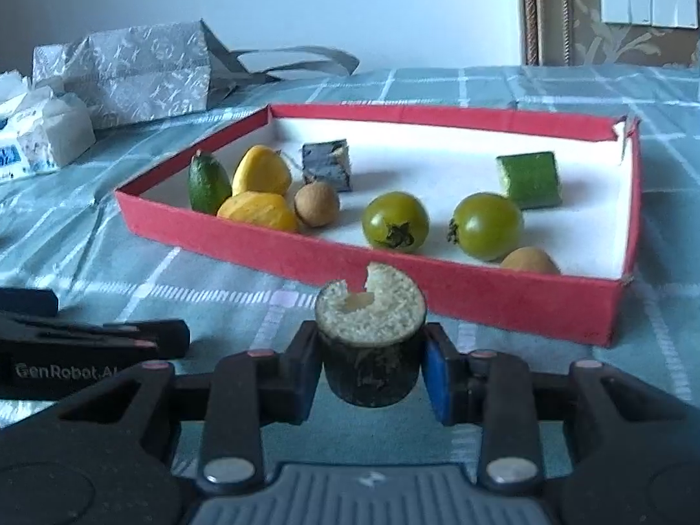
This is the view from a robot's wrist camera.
The physical width of the brown fruit at <317, 204> comes out to 3cm.
In camera coordinates, the brown fruit at <317, 204> has a depth of 28cm.
The red box at <443, 151> and the grey gift bag at <134, 76> differ in depth, and the closer of them is the red box.
